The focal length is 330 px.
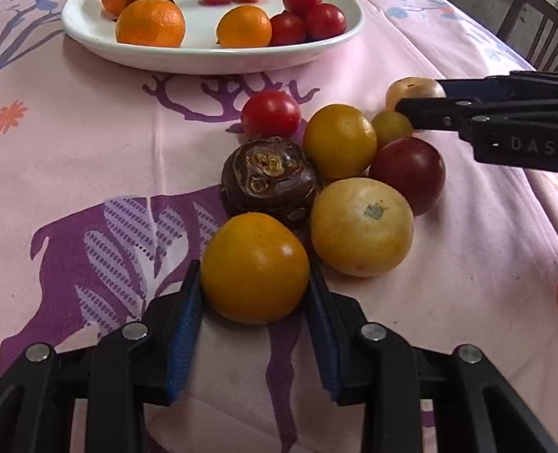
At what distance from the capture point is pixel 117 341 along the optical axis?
0.239 feet

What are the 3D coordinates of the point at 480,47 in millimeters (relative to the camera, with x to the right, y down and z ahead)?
(249, -203, 296)

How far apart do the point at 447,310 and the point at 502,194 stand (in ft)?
0.339

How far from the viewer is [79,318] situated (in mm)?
109

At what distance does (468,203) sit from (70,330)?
213 mm

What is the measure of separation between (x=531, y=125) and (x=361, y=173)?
0.276ft

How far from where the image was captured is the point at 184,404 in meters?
0.102

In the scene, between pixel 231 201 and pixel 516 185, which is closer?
pixel 231 201

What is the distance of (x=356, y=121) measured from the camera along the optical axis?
145 millimetres

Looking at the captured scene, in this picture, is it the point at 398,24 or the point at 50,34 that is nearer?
the point at 50,34

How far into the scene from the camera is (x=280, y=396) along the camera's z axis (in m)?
0.109

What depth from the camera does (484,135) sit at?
11.3 centimetres

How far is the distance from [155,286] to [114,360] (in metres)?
0.059

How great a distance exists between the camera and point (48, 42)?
0.196 metres

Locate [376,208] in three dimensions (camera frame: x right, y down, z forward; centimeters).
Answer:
(3.7, -0.6, 12.1)

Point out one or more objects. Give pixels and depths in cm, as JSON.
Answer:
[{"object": "small orange fruit", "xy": [255, 268], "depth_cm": 9.9}]

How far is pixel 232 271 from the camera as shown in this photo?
0.099 m

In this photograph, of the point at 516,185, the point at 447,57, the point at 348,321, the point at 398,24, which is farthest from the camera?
the point at 398,24
